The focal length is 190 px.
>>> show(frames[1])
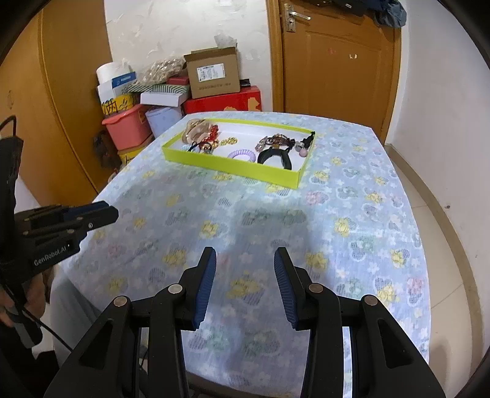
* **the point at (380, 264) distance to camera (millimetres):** 172
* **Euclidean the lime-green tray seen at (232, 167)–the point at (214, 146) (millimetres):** 106
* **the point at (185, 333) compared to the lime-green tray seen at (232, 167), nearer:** point at (185, 333)
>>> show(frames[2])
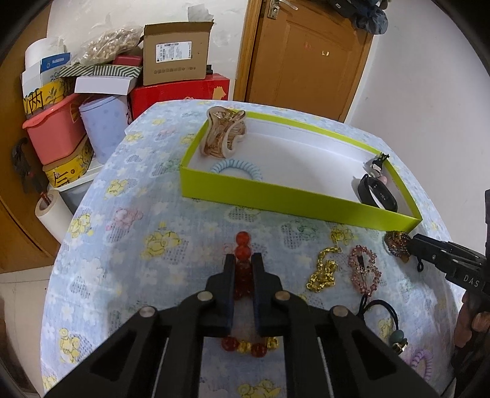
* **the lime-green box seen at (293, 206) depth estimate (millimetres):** 157
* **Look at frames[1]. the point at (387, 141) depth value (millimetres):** 1118
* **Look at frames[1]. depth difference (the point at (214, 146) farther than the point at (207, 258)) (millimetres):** 270
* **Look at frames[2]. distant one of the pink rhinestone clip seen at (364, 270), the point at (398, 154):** point at (398, 154)
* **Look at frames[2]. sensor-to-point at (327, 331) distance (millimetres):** 60
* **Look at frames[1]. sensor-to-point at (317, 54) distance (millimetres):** 731
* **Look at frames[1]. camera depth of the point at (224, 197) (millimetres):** 274
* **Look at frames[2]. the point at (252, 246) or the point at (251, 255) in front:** point at (251, 255)
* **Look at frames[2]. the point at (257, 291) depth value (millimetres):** 83
